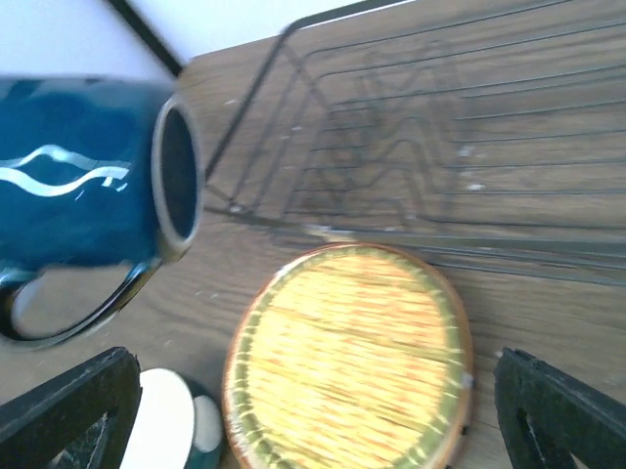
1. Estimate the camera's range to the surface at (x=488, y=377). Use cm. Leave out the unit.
26.6
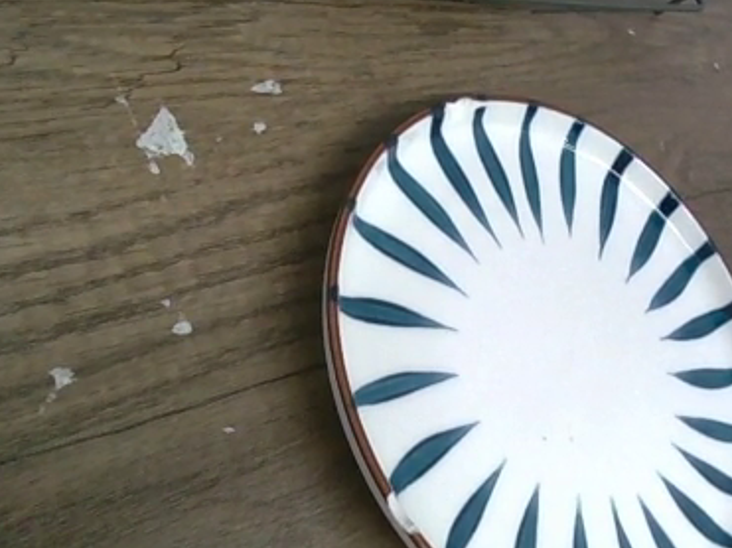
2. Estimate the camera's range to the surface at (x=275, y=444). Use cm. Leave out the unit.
21.4
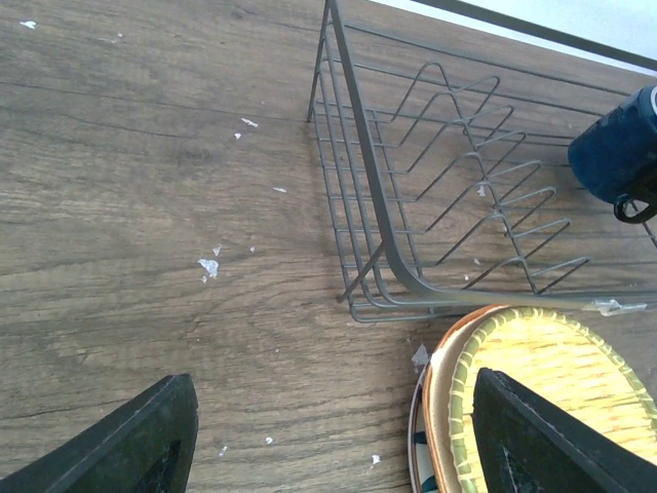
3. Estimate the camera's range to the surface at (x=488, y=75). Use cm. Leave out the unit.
51.3
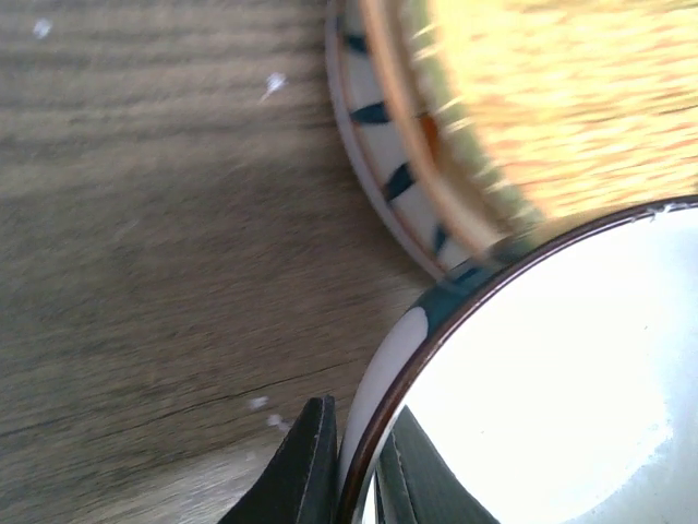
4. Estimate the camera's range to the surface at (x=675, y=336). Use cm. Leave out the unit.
10.6
